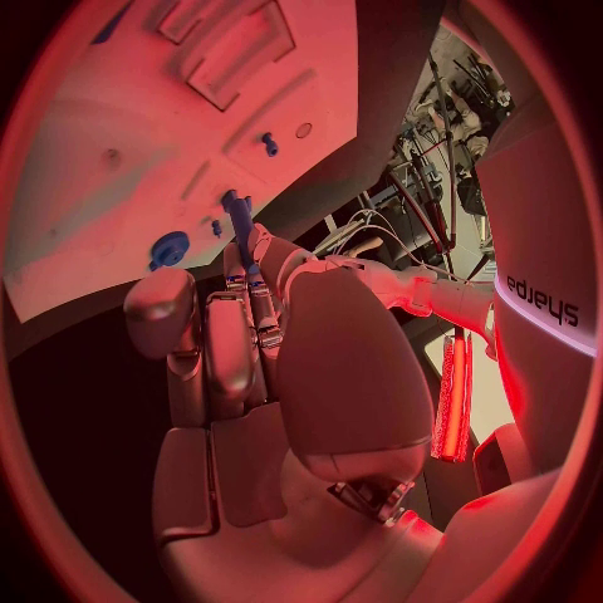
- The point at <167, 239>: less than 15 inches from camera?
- yes
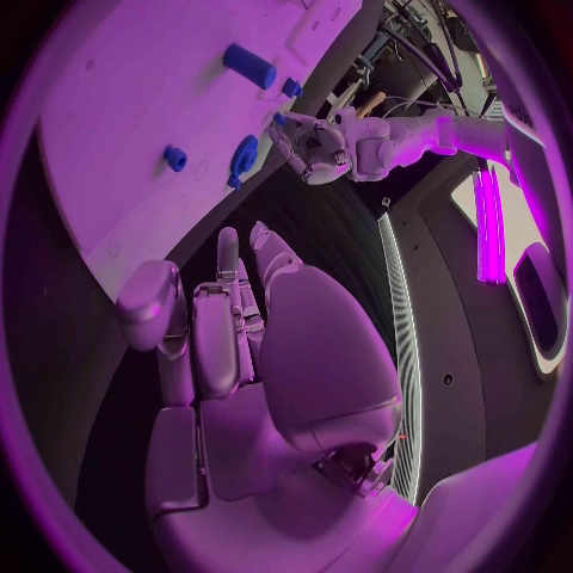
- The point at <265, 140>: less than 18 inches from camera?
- yes
